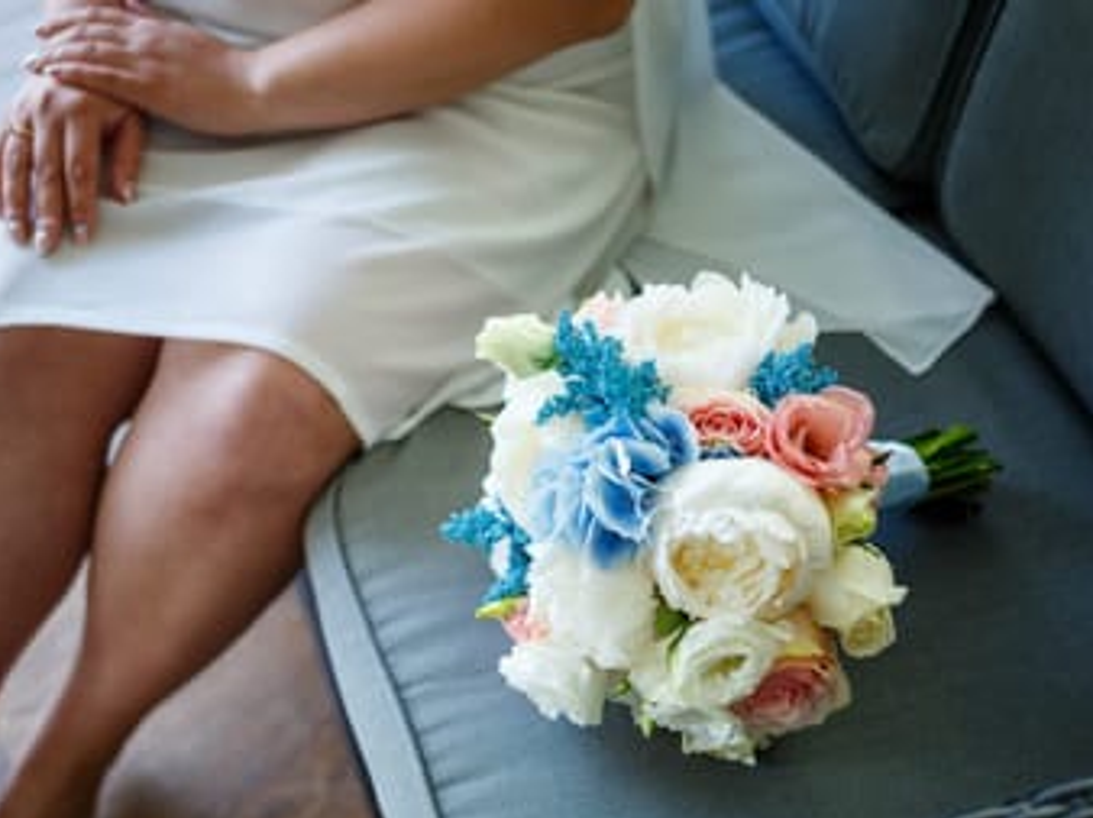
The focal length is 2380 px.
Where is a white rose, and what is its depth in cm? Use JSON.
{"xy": [738, 541], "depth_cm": 119.2}
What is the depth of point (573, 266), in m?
1.559
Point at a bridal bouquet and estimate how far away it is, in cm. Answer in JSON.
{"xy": [690, 515], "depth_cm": 119.8}
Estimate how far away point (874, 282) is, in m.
1.539
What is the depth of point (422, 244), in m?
1.489
